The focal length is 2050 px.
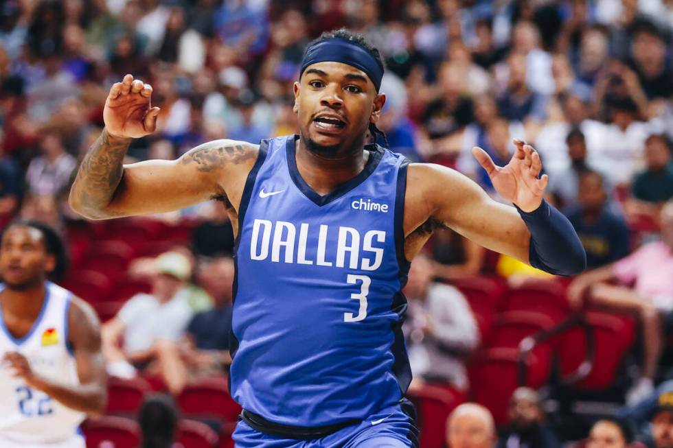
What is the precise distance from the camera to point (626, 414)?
498 inches

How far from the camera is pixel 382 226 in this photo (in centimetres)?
639

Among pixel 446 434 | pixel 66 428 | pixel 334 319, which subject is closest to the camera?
pixel 334 319

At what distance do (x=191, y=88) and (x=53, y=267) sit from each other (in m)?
15.1

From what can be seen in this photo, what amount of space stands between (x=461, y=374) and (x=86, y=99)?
11905mm

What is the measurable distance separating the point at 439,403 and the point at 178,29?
50.2 ft

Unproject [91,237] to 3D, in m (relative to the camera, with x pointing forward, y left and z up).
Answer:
(21.30, 2.54, -0.14)

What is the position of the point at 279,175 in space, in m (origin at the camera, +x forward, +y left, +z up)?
(6.64, 0.18, 0.16)

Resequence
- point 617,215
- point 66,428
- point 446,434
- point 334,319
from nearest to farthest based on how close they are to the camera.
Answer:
1. point 334,319
2. point 66,428
3. point 446,434
4. point 617,215

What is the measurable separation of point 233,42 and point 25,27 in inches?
135

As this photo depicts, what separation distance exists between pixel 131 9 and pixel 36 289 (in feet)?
65.2

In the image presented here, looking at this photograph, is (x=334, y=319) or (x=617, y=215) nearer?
(x=334, y=319)

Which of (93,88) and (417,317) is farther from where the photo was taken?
(93,88)

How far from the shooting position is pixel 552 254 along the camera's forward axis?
6113mm

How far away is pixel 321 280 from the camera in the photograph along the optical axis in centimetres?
627

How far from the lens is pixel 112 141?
6457 mm

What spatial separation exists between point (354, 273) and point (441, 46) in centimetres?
1839

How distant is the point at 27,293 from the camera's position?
9.39 m

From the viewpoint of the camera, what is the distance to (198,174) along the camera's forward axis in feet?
21.9

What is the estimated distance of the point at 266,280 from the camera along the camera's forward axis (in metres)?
6.34

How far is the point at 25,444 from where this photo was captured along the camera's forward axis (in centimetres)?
908

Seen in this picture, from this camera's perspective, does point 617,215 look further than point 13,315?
Yes

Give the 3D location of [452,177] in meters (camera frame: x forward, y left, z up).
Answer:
(6.51, -0.37, 0.15)
